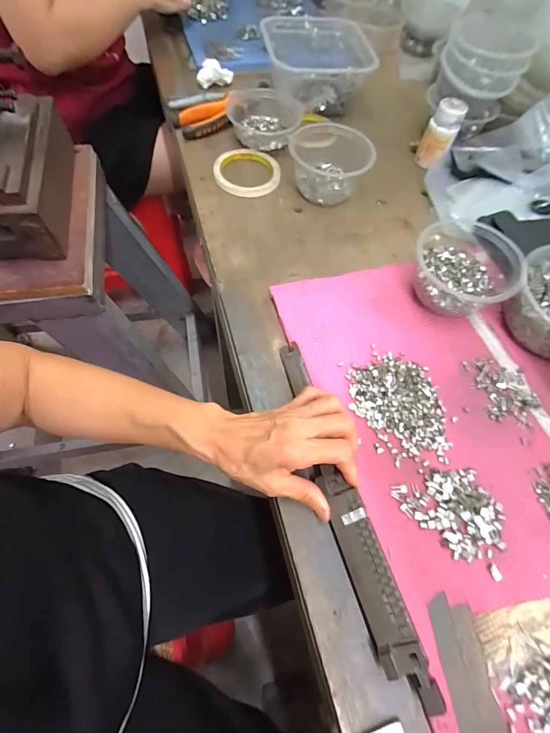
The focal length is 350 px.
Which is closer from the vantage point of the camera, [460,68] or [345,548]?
[345,548]

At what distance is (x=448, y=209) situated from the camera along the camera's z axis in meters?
0.507

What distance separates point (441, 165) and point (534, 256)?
0.782ft

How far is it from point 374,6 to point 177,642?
1219mm

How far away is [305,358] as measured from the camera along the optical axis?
376mm

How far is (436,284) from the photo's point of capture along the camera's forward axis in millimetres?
389

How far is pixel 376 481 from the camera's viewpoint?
0.323m

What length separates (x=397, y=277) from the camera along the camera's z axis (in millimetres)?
428

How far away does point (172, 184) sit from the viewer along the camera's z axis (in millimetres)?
826

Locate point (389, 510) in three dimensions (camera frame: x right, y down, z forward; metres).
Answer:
(0.103, 0.130, 0.312)

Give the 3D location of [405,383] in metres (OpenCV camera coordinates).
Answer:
(0.134, 0.018, 0.357)

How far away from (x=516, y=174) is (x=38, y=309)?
2.371 feet

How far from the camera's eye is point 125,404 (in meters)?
0.315

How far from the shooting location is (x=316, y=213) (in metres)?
0.492

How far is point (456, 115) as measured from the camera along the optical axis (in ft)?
1.595

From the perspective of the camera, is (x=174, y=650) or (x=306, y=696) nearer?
(x=174, y=650)

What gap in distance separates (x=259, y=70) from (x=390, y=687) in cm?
89.8

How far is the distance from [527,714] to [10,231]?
2.225 feet

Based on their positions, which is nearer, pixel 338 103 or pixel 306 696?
pixel 338 103

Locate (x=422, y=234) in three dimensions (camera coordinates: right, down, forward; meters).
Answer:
(0.172, -0.154, 0.403)

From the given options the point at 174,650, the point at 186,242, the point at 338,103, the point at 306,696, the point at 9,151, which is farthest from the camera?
the point at 186,242

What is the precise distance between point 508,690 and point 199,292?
1201 millimetres

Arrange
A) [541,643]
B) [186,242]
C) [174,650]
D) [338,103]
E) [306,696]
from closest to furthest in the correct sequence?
[541,643] < [174,650] < [338,103] < [306,696] < [186,242]
